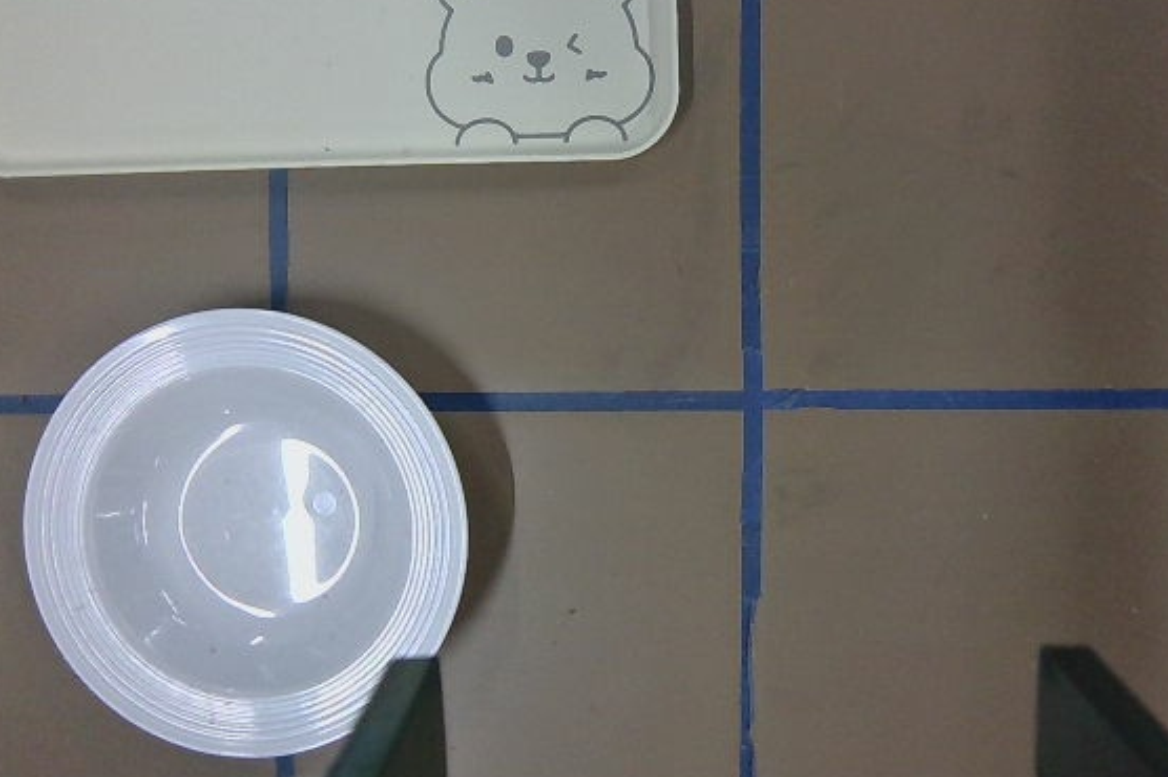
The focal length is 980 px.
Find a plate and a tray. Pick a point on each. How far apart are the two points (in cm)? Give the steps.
Plate: pixel (70, 511), depth ≈ 48.3 cm
Tray: pixel (238, 7), depth ≈ 50.1 cm
Offset across the image ≈ 26.7 cm
Depth offset = 50.1 - 48.3 = 1.8 cm
Total distance = √(offset across the image² + depth offset²) = √(26.7² + 1.8²) = 26.8 cm
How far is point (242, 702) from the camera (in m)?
0.485
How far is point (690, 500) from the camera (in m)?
0.502
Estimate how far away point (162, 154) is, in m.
0.504
